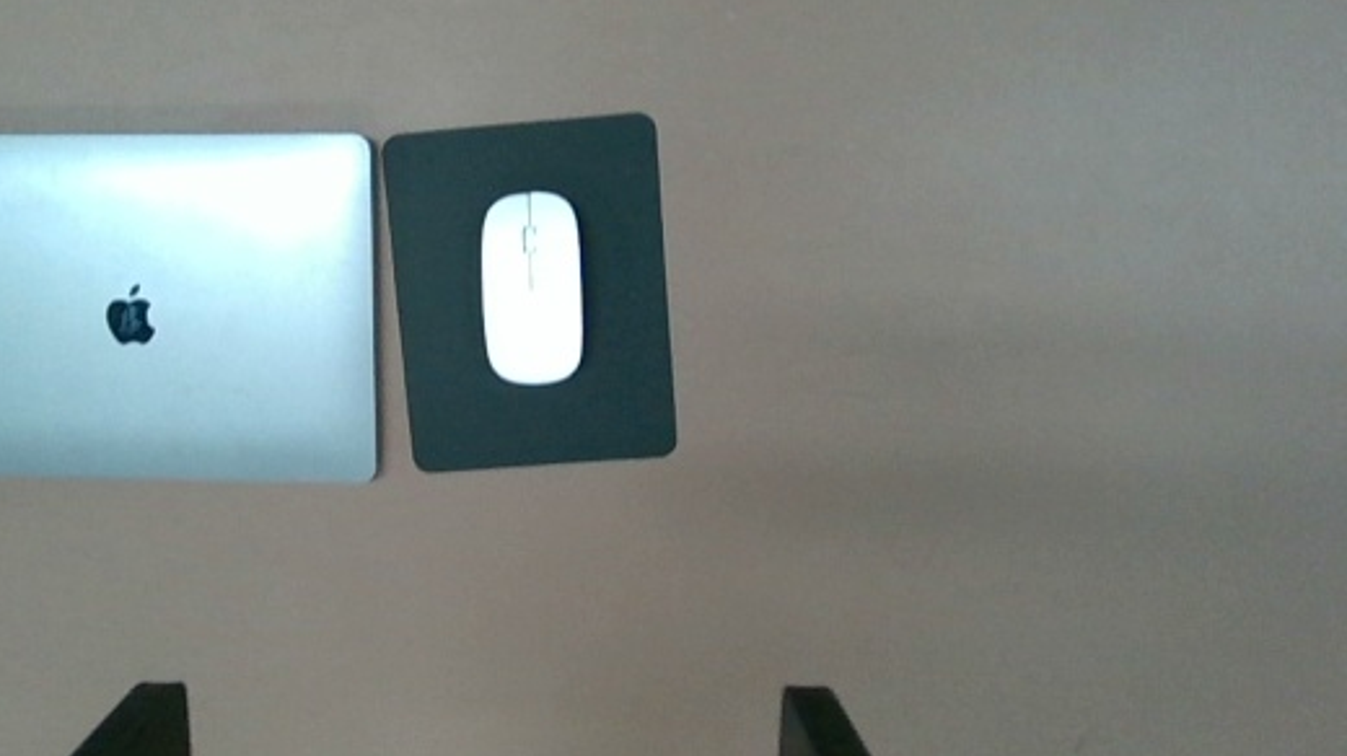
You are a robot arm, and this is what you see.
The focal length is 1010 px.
[request] To drag a cursor across this photo from the silver laptop to the white mouse, which way would you move the mouse, left or right?
[reply] right
[request] Suppose you trimmed away the right half of the picture. Would most of the silver laptop remain?
[reply] yes
[request] Which would you need a bigger bag to carry, the white mouse or the silver laptop?
[reply] the silver laptop
